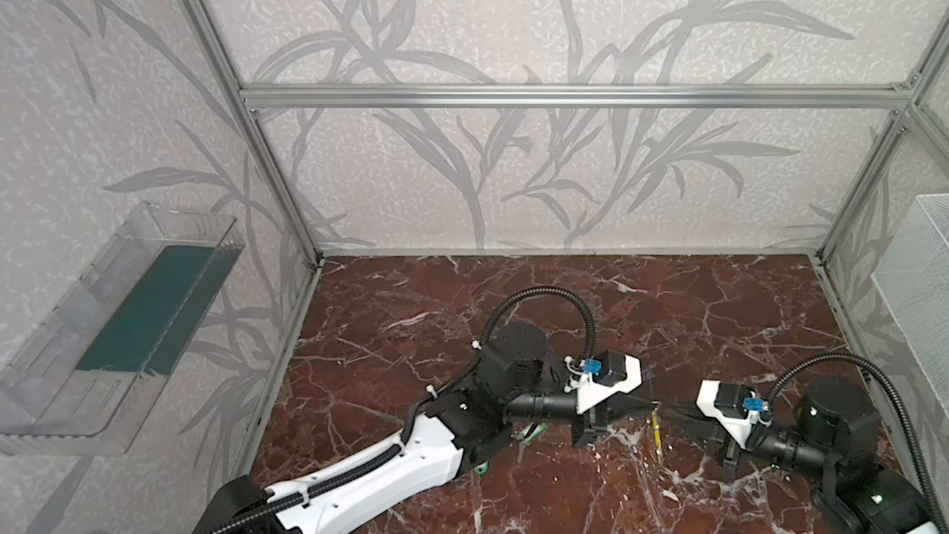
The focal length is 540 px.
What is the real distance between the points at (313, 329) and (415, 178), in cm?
37.4
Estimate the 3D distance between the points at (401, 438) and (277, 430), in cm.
56.2
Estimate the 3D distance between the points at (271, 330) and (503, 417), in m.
0.740
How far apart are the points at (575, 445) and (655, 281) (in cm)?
61.0
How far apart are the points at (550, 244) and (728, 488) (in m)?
0.648
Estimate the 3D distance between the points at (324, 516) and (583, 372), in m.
0.285
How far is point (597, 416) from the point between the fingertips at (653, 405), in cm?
9.4
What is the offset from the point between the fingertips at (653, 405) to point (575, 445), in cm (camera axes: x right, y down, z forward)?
-10.0, 4.3, -2.3
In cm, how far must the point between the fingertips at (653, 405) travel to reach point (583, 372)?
13.7
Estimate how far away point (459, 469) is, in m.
0.581
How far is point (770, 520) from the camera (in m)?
0.865
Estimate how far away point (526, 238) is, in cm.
125.5
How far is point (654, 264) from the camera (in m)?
1.225
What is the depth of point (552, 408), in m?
0.633
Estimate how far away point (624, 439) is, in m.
0.950
